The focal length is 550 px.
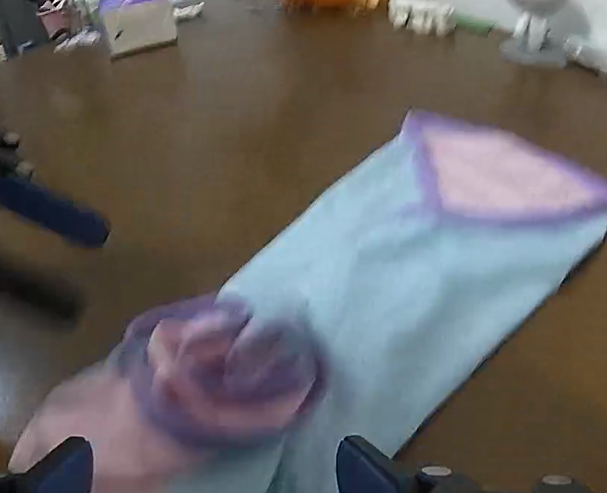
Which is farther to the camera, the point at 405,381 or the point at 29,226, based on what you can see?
the point at 29,226

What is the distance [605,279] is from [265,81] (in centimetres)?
38.6

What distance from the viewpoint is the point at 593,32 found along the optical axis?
22.93 inches

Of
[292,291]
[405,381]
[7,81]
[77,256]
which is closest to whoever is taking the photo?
[405,381]

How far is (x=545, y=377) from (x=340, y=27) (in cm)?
58.5

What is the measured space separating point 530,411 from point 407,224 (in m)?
0.138

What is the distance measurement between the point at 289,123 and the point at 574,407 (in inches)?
12.95

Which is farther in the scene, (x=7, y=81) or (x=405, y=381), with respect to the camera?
(x=7, y=81)

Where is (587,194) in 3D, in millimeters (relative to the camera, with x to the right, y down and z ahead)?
(202, -42, 354)

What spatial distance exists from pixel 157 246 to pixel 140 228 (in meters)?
0.027

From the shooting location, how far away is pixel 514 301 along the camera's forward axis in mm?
277

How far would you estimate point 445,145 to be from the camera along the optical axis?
40.9 centimetres

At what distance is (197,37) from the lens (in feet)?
2.399

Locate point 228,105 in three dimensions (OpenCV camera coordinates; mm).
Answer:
(-68, -135, 510)

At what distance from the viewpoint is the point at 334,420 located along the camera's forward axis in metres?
0.219

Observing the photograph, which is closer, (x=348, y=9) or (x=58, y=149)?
(x=58, y=149)

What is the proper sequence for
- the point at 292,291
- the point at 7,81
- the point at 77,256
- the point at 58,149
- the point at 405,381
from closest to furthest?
the point at 405,381 < the point at 292,291 < the point at 77,256 < the point at 58,149 < the point at 7,81

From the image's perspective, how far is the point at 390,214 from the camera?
1.105ft

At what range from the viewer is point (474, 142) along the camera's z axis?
41.2 cm

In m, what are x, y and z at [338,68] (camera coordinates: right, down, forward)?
(0.041, -0.190, 0.570)

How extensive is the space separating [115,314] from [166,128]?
0.242 meters

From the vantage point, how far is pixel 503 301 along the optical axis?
0.910ft

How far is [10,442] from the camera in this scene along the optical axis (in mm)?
223
